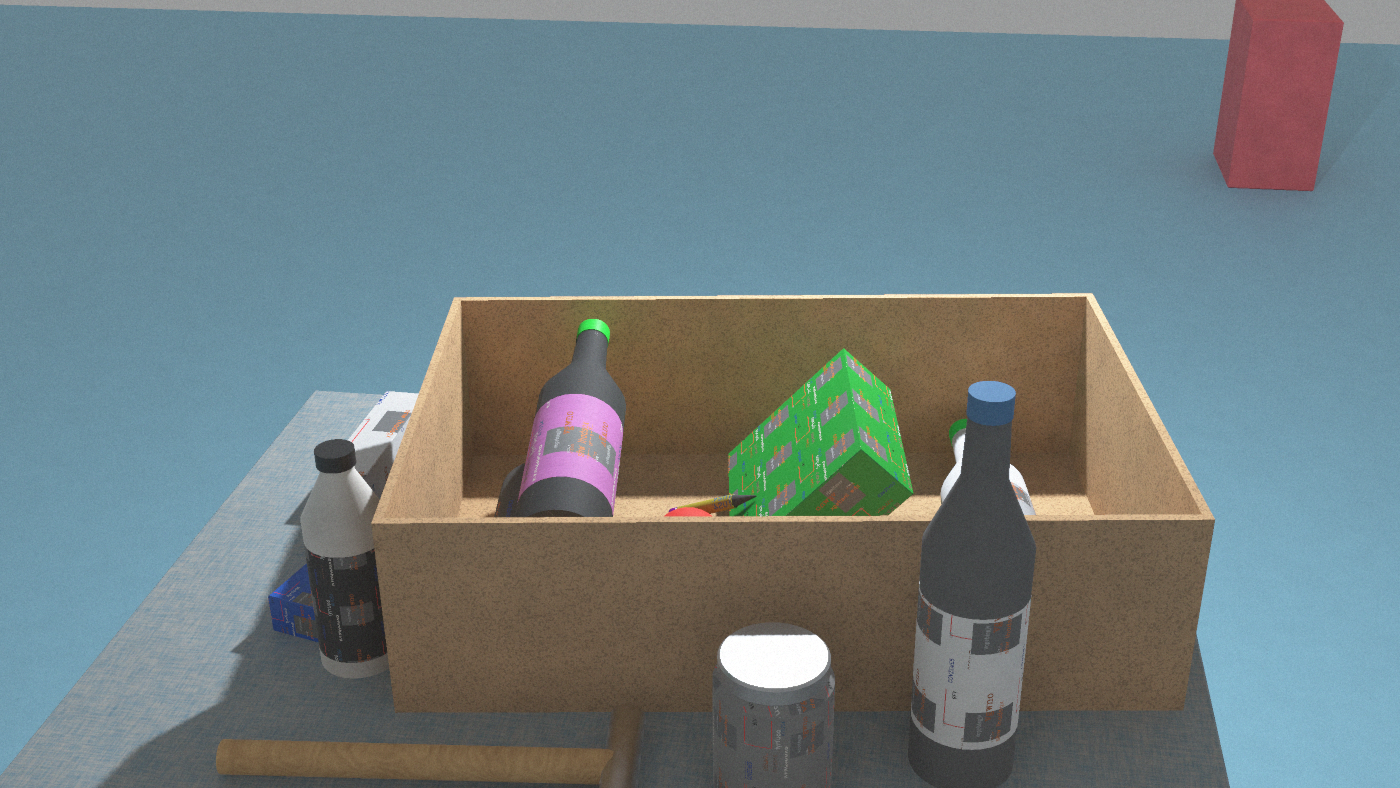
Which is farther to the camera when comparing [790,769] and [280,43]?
[280,43]

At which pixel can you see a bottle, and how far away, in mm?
(344, 565), 1174 mm

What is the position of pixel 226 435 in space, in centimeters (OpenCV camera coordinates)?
(-91.0, 8.0, 298.1)

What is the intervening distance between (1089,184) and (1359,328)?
3.298 ft

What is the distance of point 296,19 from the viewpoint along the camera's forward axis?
591.8 cm

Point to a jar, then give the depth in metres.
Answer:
(773, 709), 1.027 metres

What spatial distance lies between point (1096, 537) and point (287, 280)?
2.86 meters

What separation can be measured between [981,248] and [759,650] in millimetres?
2860

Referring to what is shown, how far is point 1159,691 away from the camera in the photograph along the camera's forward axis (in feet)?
3.84

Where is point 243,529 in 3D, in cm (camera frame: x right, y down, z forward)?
(-41.8, 12.4, 142.0)

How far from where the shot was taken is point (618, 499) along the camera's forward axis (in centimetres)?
145.5

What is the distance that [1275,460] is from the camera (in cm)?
285.7

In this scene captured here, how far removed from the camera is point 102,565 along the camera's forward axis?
2.58m

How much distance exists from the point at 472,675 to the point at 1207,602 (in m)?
1.62

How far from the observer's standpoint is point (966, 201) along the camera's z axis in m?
4.08

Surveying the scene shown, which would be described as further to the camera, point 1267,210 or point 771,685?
point 1267,210

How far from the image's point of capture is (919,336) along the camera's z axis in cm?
146.9

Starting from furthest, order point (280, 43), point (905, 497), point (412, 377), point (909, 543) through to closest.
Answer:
point (280, 43), point (412, 377), point (905, 497), point (909, 543)

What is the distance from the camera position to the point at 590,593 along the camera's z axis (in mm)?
1133
